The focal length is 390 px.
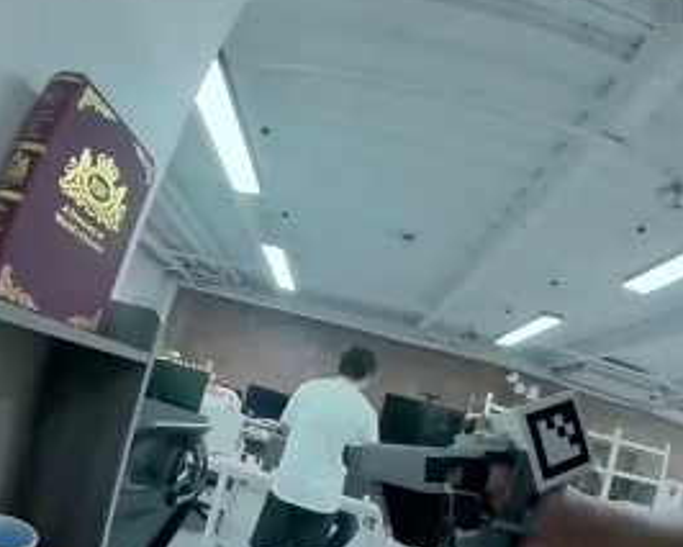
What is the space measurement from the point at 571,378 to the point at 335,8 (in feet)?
16.218

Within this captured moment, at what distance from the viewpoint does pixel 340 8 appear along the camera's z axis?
5.405 ft

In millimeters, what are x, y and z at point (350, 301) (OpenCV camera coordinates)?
(109, 323, 4565)

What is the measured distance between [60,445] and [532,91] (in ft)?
7.192

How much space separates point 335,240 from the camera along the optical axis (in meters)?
3.832

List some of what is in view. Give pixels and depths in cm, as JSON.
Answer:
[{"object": "book", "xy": [57, 204], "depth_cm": 30.1}]

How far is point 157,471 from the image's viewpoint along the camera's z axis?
0.694 m

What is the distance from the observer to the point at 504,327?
4.409 m

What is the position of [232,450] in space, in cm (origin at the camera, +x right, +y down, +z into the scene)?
(-70.8, 115.5, 228.7)

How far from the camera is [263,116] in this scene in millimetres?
2428

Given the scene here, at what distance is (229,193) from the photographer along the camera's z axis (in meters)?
3.387

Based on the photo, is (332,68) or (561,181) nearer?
(332,68)

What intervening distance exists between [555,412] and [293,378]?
13.997 ft

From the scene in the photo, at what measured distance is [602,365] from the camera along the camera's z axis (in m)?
4.364

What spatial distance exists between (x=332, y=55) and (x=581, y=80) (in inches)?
45.22

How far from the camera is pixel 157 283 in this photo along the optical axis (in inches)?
163.73

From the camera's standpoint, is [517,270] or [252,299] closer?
[517,270]

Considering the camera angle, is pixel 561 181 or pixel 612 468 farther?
pixel 612 468
